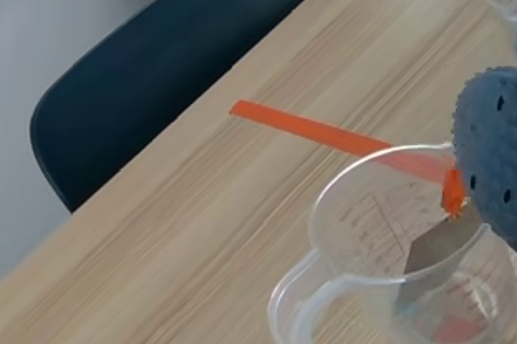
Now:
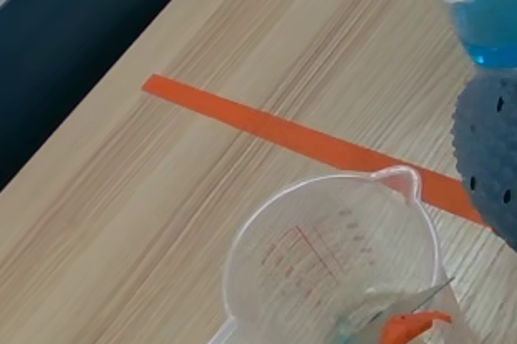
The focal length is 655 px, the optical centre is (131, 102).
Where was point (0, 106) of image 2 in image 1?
[98, 123]
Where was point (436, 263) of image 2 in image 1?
hidden
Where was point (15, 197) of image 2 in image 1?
[108, 197]
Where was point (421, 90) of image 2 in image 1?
hidden
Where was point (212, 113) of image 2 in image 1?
[295, 130]
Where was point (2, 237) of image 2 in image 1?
[95, 229]
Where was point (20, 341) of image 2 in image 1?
[110, 309]
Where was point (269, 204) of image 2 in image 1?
[350, 169]
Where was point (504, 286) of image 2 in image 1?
out of view
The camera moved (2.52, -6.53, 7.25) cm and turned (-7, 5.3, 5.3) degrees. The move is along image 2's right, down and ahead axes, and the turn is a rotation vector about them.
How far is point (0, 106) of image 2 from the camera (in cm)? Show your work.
Same point in image 1: (98, 123)
Lens distortion: small
With the camera's turn undone = (98, 123) rotated by (7, -5.3, -5.3) degrees = (35, 49)
Disparity in y = 49 − 106 = -57 px
Pixels from centre = 49 − 102 = -53 px
Depth = (focal length × move down − pixels from centre × move ahead) / disparity = (655 × (-6.53) − (-53) × 7.25) / (-57) = (-4277.15 − (-384.25)) / (-57) = -3892.9 / (-57) = 68.3 cm
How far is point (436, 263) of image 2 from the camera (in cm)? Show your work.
Same point in image 1: hidden, so can't triangulate
Depth ≈ 25.1 cm
